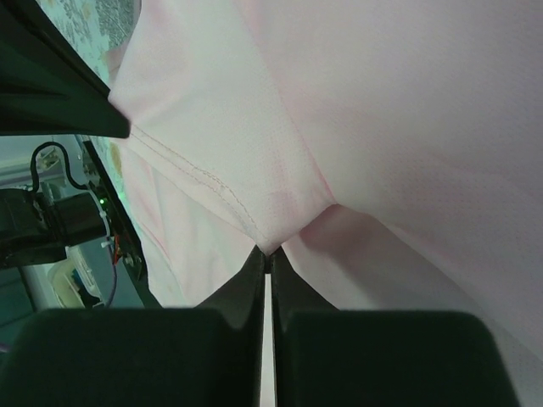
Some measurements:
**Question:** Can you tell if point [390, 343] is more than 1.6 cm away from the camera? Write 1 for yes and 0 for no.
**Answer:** 1

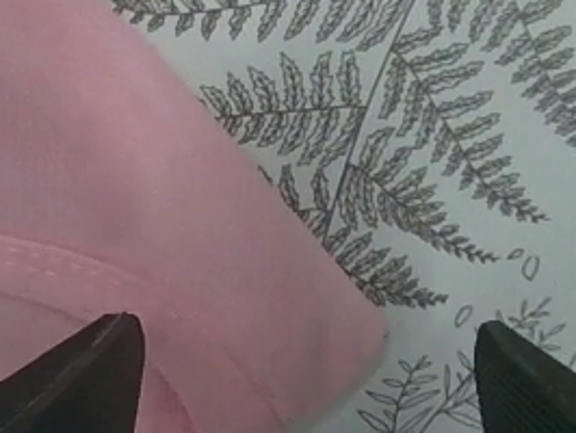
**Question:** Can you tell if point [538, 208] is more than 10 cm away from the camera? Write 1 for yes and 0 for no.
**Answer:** 1

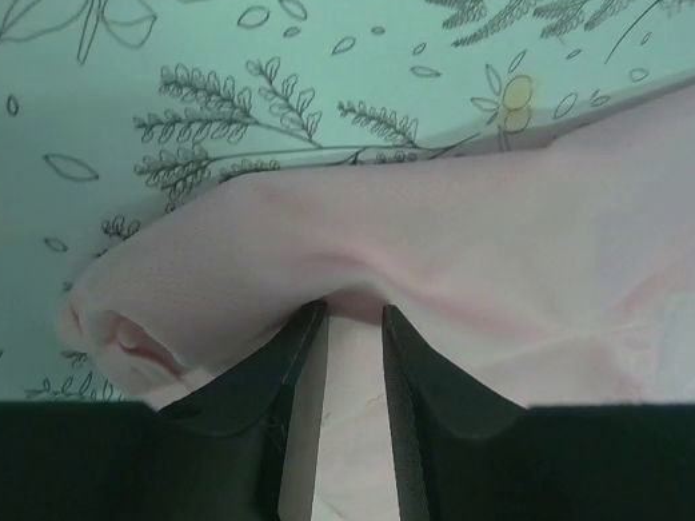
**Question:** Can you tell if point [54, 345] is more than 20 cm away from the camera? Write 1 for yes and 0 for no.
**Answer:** 0

